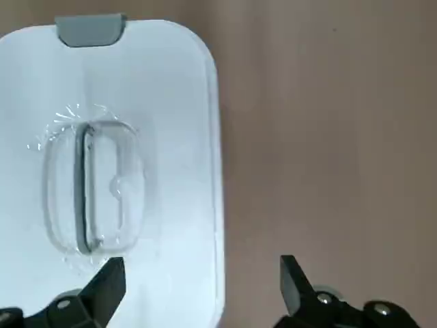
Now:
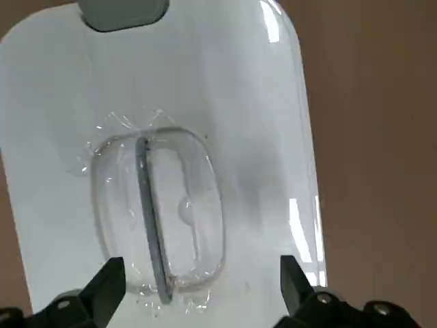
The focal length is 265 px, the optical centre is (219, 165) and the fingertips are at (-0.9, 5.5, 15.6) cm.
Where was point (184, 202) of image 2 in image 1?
[115, 180]
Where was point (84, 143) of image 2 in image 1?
[43, 126]
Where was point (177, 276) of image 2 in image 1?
[103, 240]
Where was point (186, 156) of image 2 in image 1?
[123, 145]
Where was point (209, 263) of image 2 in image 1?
[129, 232]
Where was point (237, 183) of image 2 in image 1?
[158, 170]
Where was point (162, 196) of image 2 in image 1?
[99, 174]
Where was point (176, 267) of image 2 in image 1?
[103, 232]
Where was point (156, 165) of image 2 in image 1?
[96, 148]
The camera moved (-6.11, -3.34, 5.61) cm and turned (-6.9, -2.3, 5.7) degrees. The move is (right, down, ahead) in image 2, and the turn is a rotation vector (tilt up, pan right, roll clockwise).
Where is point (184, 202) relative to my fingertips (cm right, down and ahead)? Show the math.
In image 1: (115, 180)
Lens distortion: small
Without the rotation = (115, 180) rotated by (6.9, 2.3, -5.7) degrees = (128, 158)
Shift in x = 128 − 184 = -56 px
Pixels from centre = 128 − 219 = -91 px
Depth = (focal length × move right − pixels from centre × move ahead) / shift = (265 × (-6.11) − (-91) × 5.61) / (-56) = (-1619.15 − (-510.51)) / (-56) = -1108.64 / (-56) = 19.8 cm
Right of the camera = (x − centre x) × depth / focal length = (184 − 219) × 19.8 / 265 = -2.6 cm
Down from the camera = (y − centre y) × depth / focal length = (202 − 165) × 19.8 / 265 = 2.8 cm
Offset = (right, down, depth) − fingertips = (-2.6, 2.8, 19.8) − (-0.9, 5.5, 15.6) = (-1.7, -2.7, 4.2) cm
Would closing now pinch that exact spot? no
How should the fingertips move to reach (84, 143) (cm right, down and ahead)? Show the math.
In image 1: (43, 126)
Lens distortion: small
Without the rotation = (43, 126) rotated by (6.9, 2.3, -5.7) degrees = (50, 111)
Shift in x = 50 − 84 = -34 px
Pixels from centre = 50 − 219 = -169 px
Depth = (focal length × move right − pixels from centre × move ahead) / shift = (265 × (-6.11) − (-169) × 5.61) / (-34) = (-1619.15 − (-948.09)) / (-34) = -671.06 / (-34) = 19.7 cm
Right of the camera = (x − centre x) × depth / focal length = (84 − 219) × 19.7 / 265 = -10.0 cm
Down from the camera = (y − centre y) × depth / focal length = (143 − 165) × 19.7 / 265 = -1.6 cm
Offset = (right, down, depth) − fingertips = (-10.0, -1.6, 19.7) − (-0.9, 5.5, 15.6) = (-9.1, -7.1, 4.1) cm
Would closing now pinch that exact spot? no
